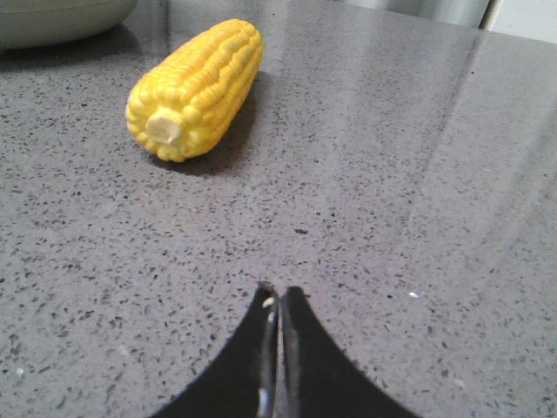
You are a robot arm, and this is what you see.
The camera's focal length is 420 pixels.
which farther point <139, 317> or point <428, 210>: point <428, 210>
nearest to cam (point <98, 104>|point <131, 198>): point <131, 198>
sensor-to-point <409, 386> distance (centimetres): 14.6
depth to point <63, 288> (centimetres): 15.7
point <98, 104> to point <139, 317> straight line (centimetres): 17.0
